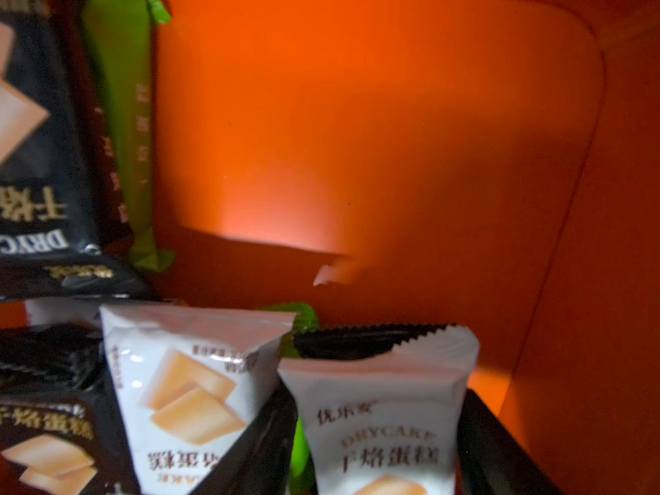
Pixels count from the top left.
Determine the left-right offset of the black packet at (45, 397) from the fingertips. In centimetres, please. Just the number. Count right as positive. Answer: -9.4
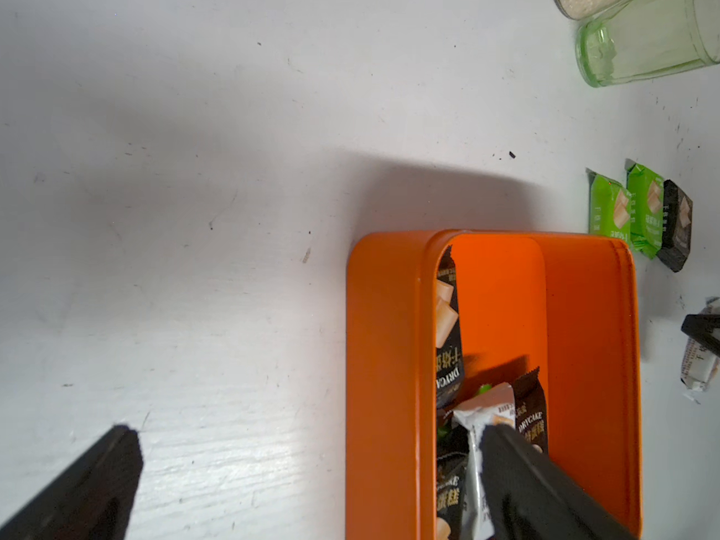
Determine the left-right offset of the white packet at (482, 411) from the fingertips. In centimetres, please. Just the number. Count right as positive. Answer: +9.2
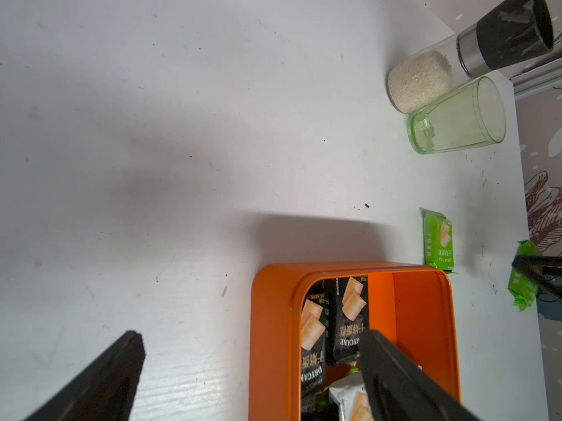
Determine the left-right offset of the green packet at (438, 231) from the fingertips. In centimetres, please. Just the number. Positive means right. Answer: +24.2
